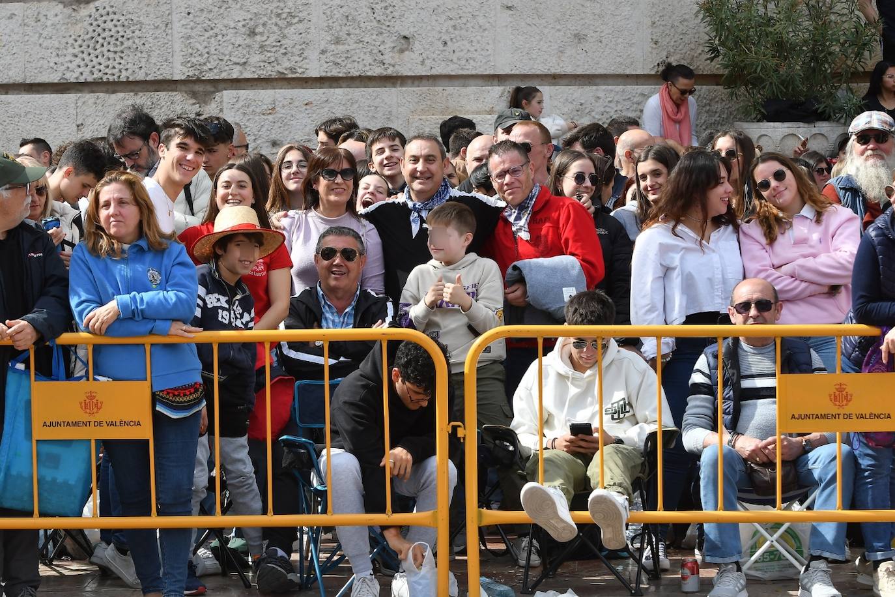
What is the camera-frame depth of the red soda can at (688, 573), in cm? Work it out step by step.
Edges: (689, 558), (690, 593)
True size across the line of sight ≈ 15.8 cm
Apparent size = √((690 − 689)² + (593 − 558)²) = 35 px
Focal length ≈ 2390 px
Distance = focal length × true size ÷ apparent size = 2390 × 15.8 ÷ 35 = 1078.9 cm
